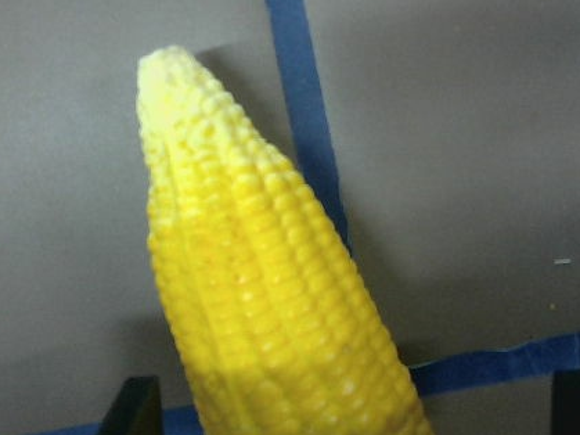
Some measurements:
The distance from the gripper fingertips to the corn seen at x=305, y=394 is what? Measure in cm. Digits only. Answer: 3.4
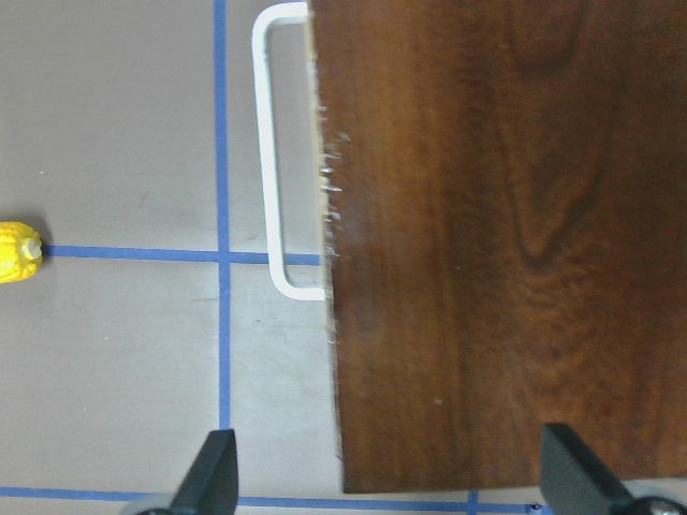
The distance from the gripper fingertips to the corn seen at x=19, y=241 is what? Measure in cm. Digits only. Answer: 38.7
